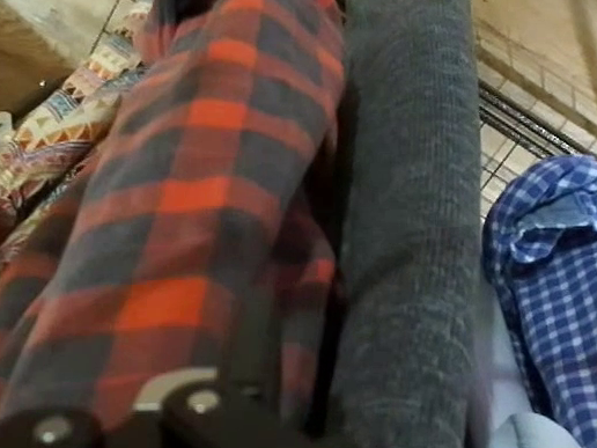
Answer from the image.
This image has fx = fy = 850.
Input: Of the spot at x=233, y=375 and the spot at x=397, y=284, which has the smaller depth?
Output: the spot at x=233, y=375
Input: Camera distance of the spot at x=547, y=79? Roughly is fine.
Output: 132 cm
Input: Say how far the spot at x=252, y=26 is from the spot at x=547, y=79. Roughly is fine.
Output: 111 cm
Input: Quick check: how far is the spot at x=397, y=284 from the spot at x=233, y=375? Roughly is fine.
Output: 14 cm
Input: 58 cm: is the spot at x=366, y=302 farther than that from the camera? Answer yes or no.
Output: no
